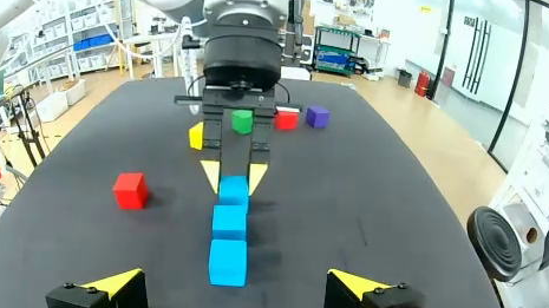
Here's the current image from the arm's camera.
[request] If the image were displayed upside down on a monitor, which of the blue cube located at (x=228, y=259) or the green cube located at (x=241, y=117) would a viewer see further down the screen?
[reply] the green cube
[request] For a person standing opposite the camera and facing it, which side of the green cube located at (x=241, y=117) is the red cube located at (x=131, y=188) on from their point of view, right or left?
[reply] right
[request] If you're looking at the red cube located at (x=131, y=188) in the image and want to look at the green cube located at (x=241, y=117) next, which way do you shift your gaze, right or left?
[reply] right
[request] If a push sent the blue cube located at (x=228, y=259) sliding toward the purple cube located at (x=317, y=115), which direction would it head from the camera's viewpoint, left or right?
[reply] right
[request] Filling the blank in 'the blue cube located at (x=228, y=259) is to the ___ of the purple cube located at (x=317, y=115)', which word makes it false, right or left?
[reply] right
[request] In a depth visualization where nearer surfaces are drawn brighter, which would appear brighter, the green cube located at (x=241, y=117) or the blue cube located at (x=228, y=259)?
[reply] the blue cube
